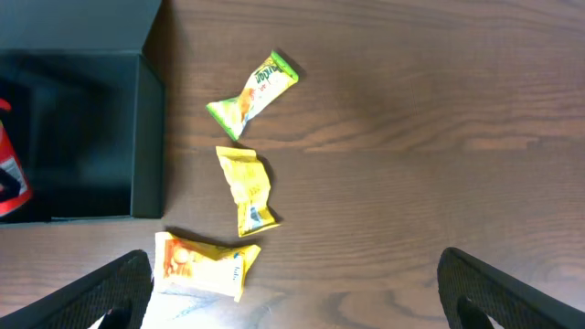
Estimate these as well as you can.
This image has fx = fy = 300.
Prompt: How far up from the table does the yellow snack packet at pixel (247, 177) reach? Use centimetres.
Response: 4 cm

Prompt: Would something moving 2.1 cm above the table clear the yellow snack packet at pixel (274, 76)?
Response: No

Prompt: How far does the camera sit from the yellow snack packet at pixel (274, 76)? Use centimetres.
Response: 38 cm

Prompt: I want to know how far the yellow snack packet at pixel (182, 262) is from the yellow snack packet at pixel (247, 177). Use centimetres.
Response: 12 cm

